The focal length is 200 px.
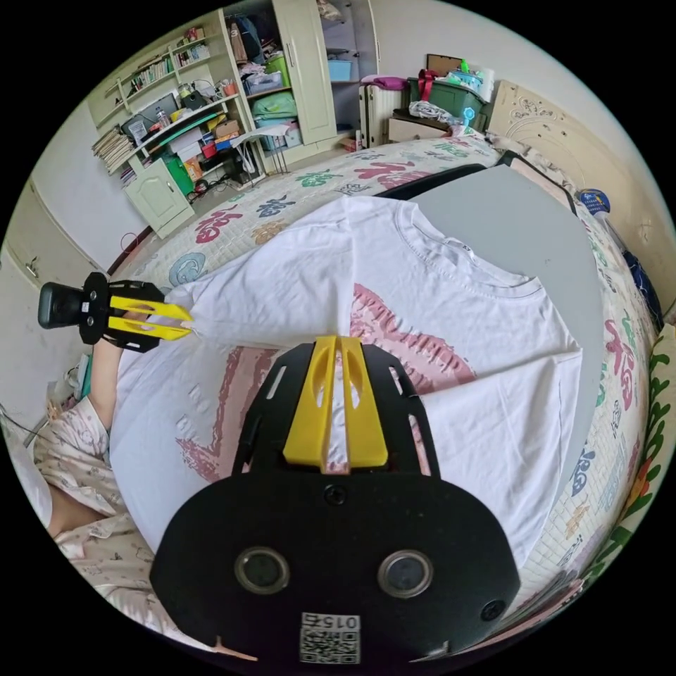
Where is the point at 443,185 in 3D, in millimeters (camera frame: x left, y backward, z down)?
(-288, -400, -435)

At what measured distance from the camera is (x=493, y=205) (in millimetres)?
364

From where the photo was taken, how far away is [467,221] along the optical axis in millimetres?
329

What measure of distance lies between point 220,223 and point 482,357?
2.121 feet

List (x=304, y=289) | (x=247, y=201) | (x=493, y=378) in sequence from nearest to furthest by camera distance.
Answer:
(x=493, y=378) → (x=304, y=289) → (x=247, y=201)

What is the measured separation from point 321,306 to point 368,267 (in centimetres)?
9.6

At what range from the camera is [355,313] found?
254mm

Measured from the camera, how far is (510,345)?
0.220 m

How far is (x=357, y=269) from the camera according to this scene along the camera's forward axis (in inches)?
11.21

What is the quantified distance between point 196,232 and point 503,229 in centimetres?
79.8

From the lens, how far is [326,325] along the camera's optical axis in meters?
0.248

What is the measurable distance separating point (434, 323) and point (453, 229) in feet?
0.773

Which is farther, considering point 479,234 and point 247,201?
point 247,201

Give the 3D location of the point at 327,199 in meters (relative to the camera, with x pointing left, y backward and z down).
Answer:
(0.028, -0.399, -0.339)

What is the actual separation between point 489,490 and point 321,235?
444 millimetres

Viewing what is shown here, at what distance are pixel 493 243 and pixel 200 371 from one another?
1.880ft

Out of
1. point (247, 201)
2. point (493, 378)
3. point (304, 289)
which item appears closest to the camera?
point (493, 378)

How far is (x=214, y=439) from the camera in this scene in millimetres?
210

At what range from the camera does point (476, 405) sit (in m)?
0.194

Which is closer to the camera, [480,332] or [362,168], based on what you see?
[480,332]

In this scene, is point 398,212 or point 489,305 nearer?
point 489,305

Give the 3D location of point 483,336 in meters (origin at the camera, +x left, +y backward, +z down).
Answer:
(-0.195, -0.229, -0.009)

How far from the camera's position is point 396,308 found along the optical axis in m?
0.254
